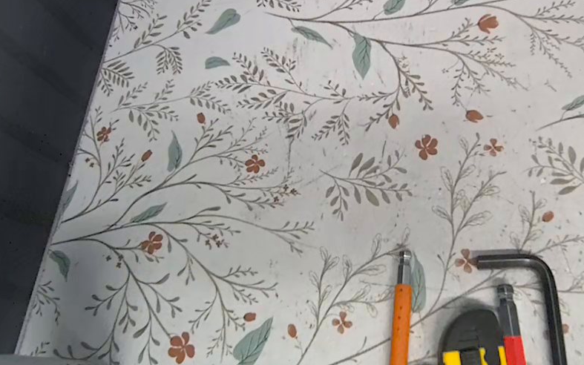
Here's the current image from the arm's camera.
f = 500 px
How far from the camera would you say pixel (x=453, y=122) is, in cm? 34.1 cm.
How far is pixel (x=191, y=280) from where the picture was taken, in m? 0.366 m.
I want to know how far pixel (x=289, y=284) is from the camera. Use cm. 34.1 cm.
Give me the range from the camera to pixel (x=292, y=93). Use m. 0.392 m.
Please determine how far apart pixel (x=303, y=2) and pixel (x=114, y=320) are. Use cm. 26.9 cm.
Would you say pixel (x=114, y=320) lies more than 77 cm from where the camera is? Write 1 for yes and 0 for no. 0
